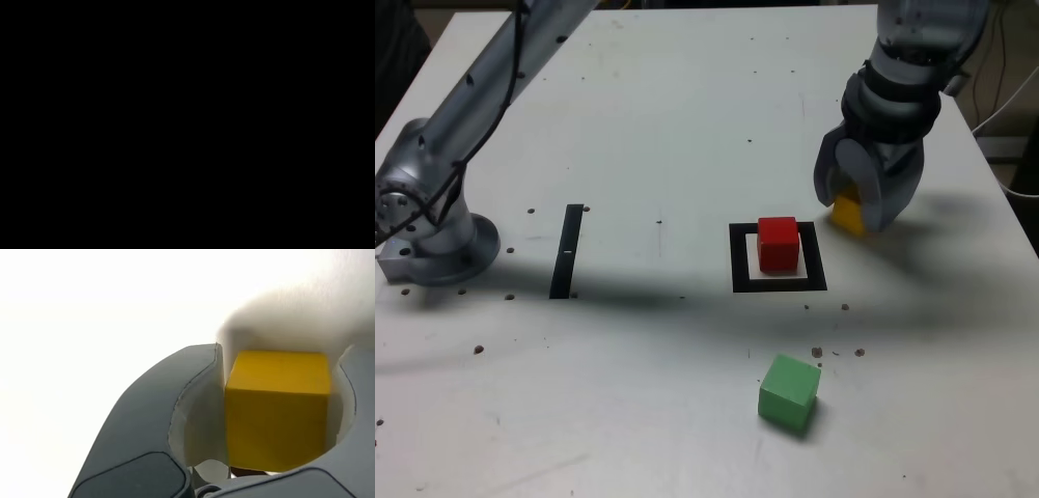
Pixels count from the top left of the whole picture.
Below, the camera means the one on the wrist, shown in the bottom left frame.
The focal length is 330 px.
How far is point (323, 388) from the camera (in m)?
0.12
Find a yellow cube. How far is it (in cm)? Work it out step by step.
Location: (276, 411)
Endpoints: (225, 409), (327, 413)
Span in pixels = sqrt((327 - 225)^2 + (413 - 409)^2) = 102 px
True span: about 3.8 cm
Distance = focal length * true span / span in pixels = 330 * 3.8 / 102 = 12.3 cm
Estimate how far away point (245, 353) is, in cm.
15.3
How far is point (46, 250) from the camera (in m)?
0.16
